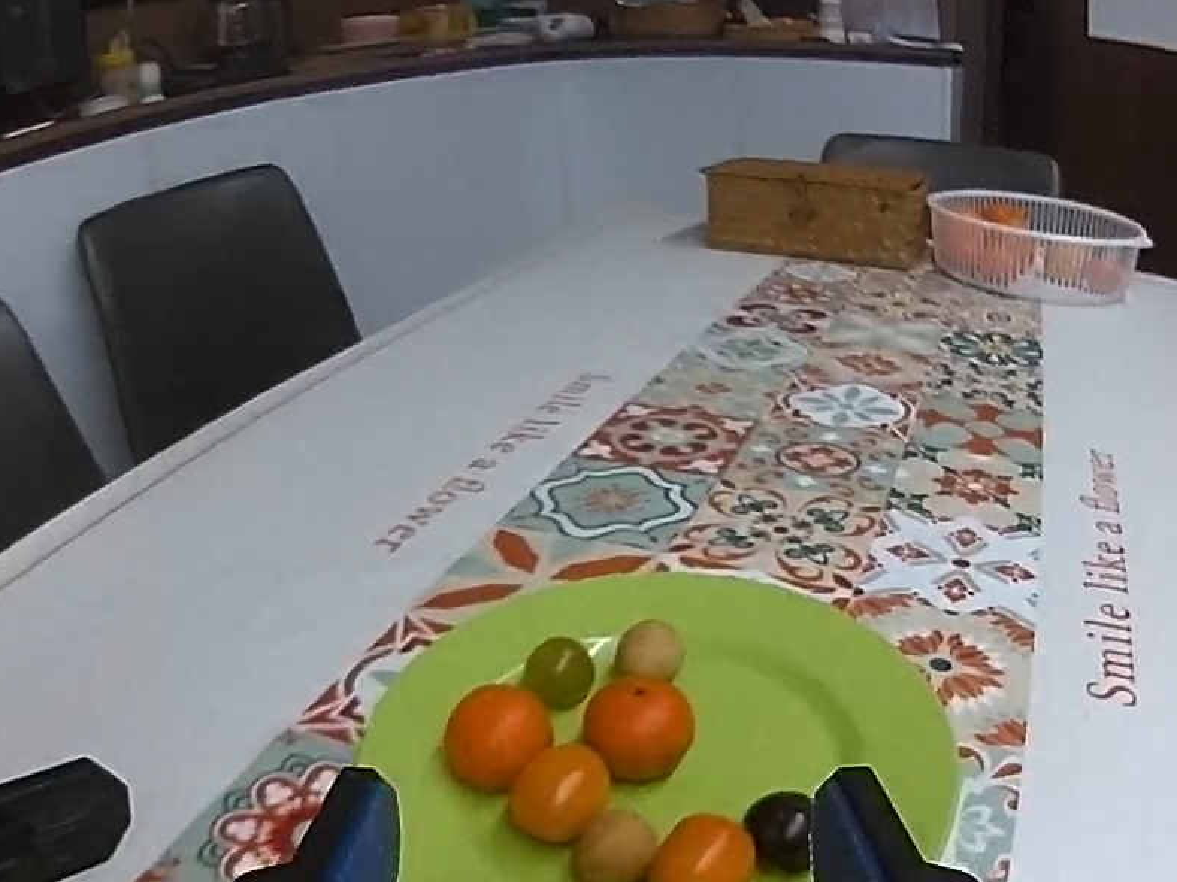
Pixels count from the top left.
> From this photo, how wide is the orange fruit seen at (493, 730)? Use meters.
Approximately 0.04 meters.
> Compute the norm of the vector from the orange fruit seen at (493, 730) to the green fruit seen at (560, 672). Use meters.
Approximately 0.05 meters.
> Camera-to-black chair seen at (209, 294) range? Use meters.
Approximately 1.09 meters.
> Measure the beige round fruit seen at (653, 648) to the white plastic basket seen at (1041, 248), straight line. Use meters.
Approximately 0.71 meters.
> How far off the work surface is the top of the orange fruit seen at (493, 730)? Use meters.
Approximately 0.04 meters.
